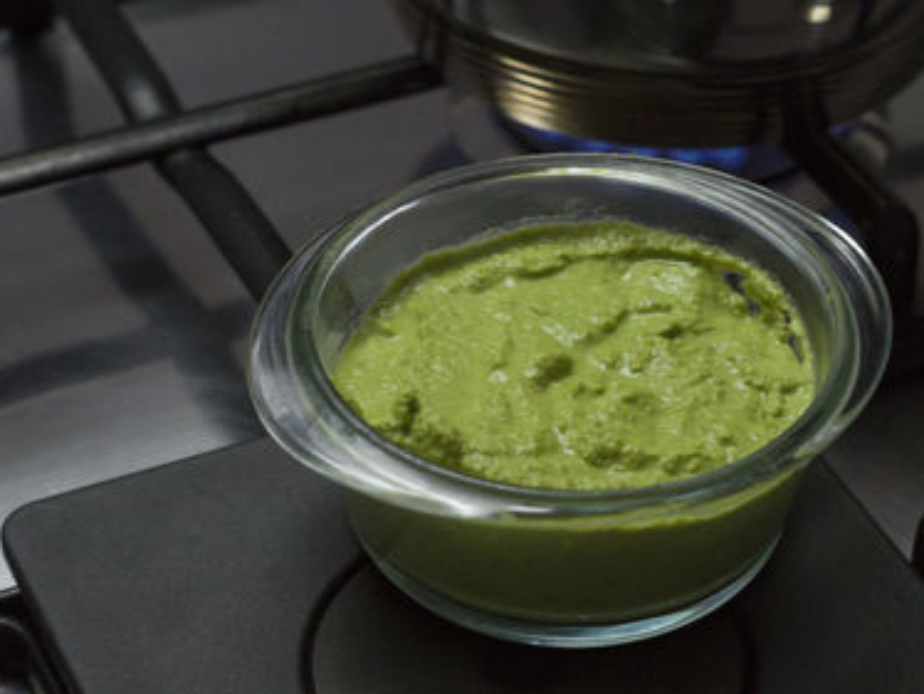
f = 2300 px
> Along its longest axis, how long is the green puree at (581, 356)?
12.9 centimeters.
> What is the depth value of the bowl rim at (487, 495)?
58.1 centimeters.
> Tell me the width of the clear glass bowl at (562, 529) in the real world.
16.5 centimeters.
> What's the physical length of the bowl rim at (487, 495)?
17.0 centimeters.
